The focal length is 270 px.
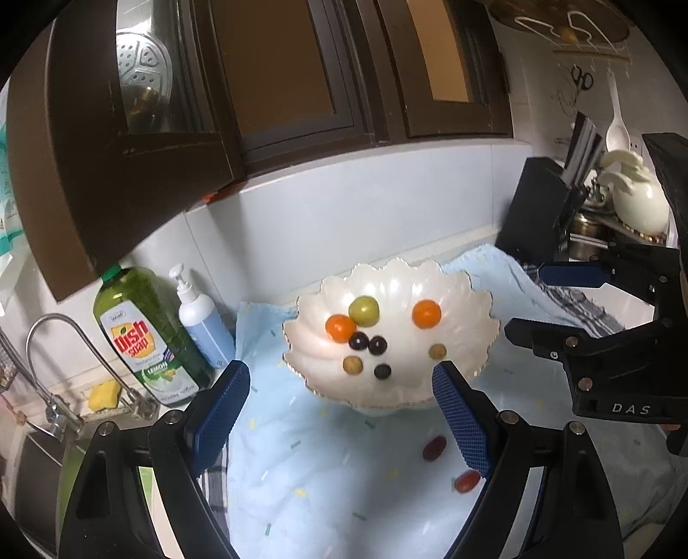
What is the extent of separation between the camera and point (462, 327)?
1.130 feet

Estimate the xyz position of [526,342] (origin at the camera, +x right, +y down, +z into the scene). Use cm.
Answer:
(10.8, 2.9, 12.4)

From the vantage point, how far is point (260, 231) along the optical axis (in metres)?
0.380

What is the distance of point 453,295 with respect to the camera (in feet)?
1.235

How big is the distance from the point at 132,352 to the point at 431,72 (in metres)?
0.730

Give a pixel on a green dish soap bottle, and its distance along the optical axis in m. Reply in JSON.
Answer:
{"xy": [142, 336], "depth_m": 0.270}

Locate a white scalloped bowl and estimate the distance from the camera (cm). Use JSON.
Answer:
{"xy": [469, 310], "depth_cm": 34.2}

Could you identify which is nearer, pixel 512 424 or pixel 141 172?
pixel 512 424

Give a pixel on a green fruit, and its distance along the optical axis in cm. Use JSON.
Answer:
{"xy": [363, 311], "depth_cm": 39.0}

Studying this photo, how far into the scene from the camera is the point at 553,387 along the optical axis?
9.34 inches

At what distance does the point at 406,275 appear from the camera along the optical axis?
0.433 metres

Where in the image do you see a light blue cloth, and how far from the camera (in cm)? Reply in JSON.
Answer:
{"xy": [327, 473], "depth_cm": 23.2}

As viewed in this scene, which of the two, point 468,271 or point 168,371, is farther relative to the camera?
point 468,271

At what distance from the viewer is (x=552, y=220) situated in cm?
34.7

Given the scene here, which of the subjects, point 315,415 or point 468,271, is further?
point 468,271

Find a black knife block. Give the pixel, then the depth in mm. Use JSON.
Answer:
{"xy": [542, 215], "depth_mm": 366}

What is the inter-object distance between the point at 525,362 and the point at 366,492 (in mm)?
259

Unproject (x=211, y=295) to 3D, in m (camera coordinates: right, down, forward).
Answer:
(-0.213, 0.006, 0.399)

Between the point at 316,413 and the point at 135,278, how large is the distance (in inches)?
11.48

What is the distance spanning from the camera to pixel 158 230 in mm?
319

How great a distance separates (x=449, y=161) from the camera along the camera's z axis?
0.421 m

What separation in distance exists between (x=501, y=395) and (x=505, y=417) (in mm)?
250

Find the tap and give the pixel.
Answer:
[53,413]
